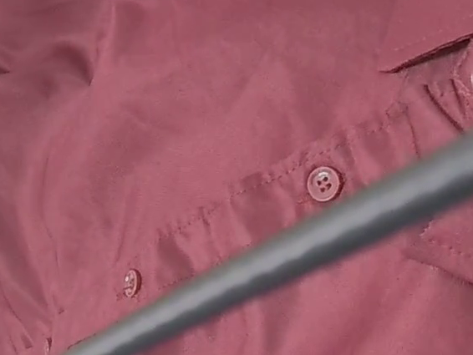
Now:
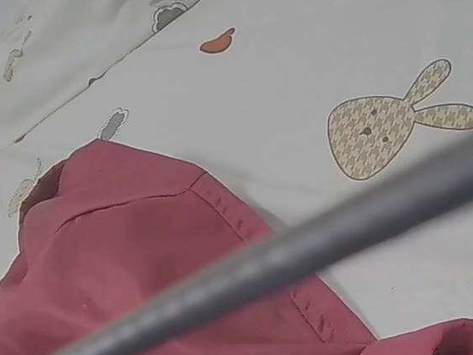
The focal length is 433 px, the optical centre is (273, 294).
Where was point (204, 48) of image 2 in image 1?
out of view
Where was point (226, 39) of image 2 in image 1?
out of view
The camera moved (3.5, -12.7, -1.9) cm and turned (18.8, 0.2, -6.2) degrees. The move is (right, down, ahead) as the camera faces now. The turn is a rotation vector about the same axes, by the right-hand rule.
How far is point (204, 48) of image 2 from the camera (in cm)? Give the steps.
In image 1: out of view, so can't triangulate
Depth by eye: about 35.7 cm
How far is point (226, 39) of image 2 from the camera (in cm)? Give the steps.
In image 1: out of view, so can't triangulate
Depth by eye: about 34.2 cm
